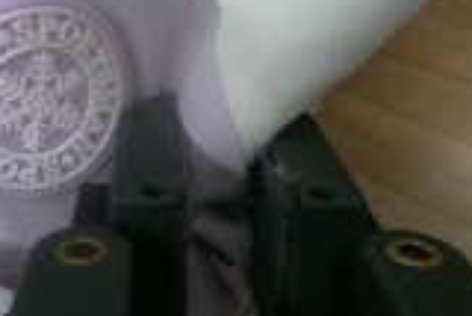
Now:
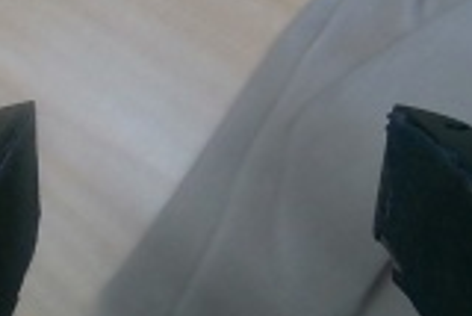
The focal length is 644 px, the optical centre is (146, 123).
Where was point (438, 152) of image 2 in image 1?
on the gripper
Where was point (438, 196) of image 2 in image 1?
on the gripper
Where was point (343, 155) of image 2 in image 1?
out of view
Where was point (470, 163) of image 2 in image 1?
on the gripper
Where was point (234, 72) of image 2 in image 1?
out of view
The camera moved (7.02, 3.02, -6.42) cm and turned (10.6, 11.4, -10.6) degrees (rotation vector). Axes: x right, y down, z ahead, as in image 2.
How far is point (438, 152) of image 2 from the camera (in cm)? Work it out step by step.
In image 1: it moves with the camera, so can't triangulate
Depth by eye ≈ 8.4 cm
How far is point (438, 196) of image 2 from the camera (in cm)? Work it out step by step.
In image 1: it moves with the camera, so can't triangulate
Depth by eye ≈ 8.3 cm
